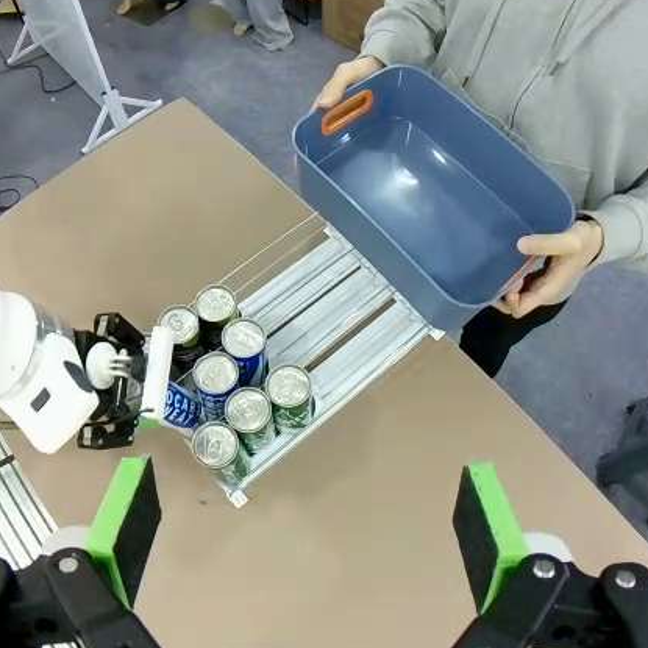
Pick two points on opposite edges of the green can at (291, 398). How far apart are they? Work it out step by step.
Real span: about 4.5 cm
Edge pixels: (273, 404), (312, 393)
Apparent span = sqrt((312 - 273)^2 + (404 - 393)^2) = 41 px
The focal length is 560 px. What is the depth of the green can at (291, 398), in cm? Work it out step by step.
Depth = focal length * real span / apparent span = 560 * 4.5 / 41 = 61.5 cm
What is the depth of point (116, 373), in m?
0.444
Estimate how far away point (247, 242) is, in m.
0.866
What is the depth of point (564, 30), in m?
0.489
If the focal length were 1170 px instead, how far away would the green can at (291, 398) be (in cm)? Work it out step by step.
Depth = focal length * real span / apparent span = 1170 * 4.5 / 41 = 128.4 cm
